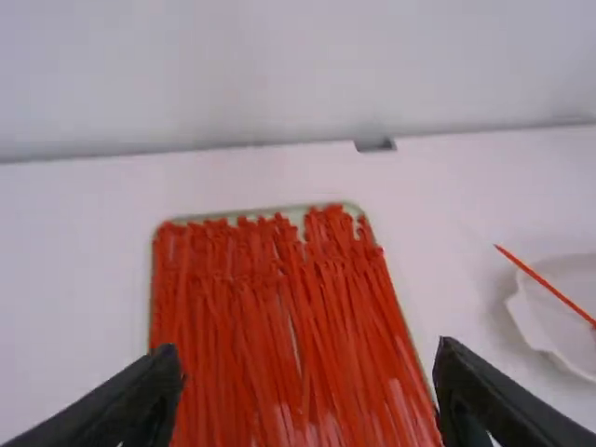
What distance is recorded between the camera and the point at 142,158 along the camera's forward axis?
50.5 centimetres

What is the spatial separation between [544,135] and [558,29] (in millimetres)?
176

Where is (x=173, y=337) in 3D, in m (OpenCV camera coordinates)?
(-0.128, 0.107, 0.349)

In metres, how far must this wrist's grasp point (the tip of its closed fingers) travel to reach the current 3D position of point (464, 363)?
0.039

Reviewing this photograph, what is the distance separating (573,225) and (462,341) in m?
0.267

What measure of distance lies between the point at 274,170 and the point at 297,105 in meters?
0.101

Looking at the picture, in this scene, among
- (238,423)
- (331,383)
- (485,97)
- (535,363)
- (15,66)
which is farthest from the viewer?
(485,97)

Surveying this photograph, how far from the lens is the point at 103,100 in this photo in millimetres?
457

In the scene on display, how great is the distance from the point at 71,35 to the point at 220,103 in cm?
17.7

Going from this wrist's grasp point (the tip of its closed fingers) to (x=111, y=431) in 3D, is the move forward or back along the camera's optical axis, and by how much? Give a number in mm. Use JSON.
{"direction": "back", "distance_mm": 40}

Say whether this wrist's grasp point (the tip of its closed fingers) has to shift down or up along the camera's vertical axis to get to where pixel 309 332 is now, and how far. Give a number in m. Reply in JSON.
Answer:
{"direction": "down", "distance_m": 0.072}

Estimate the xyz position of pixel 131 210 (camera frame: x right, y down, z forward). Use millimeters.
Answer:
(-216, -20, 448)

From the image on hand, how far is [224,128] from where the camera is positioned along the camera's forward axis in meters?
0.529

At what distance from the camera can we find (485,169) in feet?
1.828

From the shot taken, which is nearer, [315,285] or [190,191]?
[315,285]

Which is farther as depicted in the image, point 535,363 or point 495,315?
point 495,315

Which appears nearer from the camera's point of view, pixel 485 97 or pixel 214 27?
pixel 214 27

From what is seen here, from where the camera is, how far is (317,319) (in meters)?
0.375

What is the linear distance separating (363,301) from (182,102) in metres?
0.346

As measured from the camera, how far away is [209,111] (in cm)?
50.1

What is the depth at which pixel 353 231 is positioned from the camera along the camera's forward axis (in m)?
0.451

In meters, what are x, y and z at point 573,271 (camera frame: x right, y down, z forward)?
(0.327, 0.055, 0.441)

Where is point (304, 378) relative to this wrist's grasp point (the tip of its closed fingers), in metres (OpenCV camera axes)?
(-0.002, 0.108, 0.246)

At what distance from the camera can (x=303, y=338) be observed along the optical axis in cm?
36.3

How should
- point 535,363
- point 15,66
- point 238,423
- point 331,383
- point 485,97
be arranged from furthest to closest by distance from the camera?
point 485,97
point 15,66
point 535,363
point 331,383
point 238,423

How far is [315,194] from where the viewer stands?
1.625ft

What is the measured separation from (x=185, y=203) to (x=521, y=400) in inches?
17.66
